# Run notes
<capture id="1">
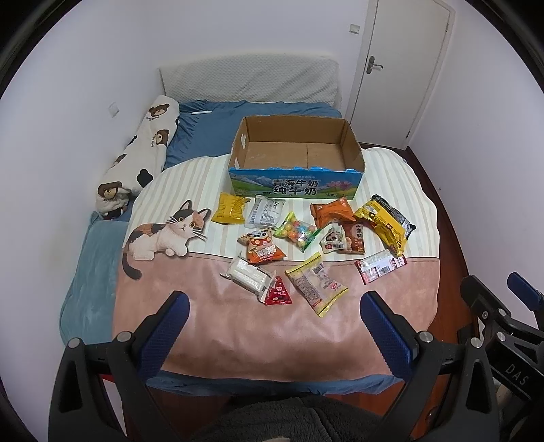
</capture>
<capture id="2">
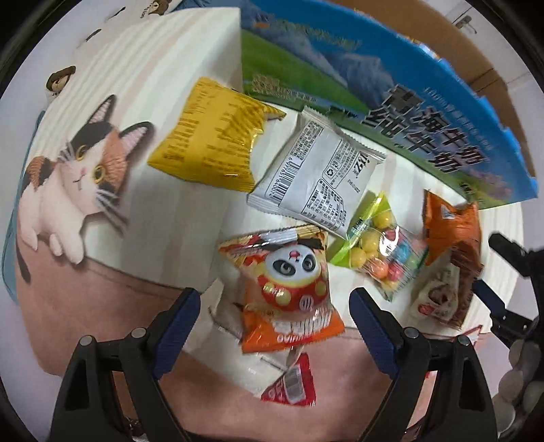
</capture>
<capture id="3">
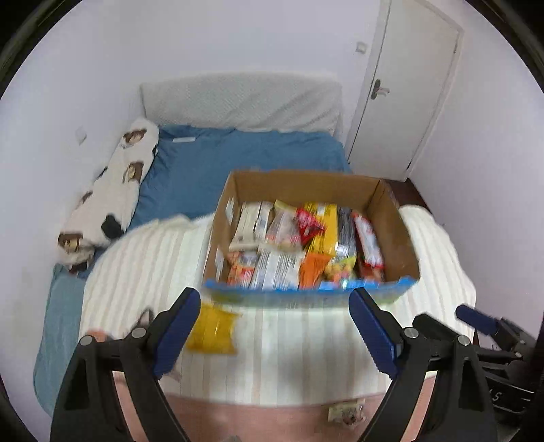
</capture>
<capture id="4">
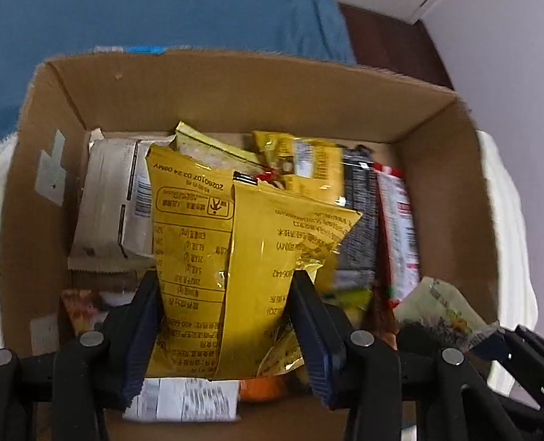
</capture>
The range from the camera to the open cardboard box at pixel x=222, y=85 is 8.0 in.
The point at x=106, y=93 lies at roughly 7.4 in from the camera.
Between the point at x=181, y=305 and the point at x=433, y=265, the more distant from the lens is the point at x=433, y=265.
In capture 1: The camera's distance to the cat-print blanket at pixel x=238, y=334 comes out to 16.0 in.
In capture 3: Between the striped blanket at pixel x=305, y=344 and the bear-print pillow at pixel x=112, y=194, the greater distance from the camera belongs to the bear-print pillow.
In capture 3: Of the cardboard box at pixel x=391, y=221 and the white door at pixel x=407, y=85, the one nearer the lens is the cardboard box.
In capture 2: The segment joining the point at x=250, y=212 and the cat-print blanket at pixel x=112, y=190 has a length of 4.7 in.
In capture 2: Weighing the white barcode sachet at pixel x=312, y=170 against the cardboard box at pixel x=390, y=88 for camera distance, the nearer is the cardboard box.
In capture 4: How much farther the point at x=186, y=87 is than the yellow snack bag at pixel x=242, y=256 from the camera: 4.1 in.
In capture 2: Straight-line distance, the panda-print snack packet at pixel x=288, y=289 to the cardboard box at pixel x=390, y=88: 6.1 in.
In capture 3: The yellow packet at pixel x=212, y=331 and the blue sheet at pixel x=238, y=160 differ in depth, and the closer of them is the yellow packet.
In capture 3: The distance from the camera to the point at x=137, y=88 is 39.8 in.
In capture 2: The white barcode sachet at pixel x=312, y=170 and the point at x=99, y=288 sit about 8.4 in from each other.
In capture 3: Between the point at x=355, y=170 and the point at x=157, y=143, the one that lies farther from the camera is the point at x=355, y=170.
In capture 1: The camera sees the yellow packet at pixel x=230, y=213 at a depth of 20.2 in.
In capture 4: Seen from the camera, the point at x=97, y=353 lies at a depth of 2.6 in.
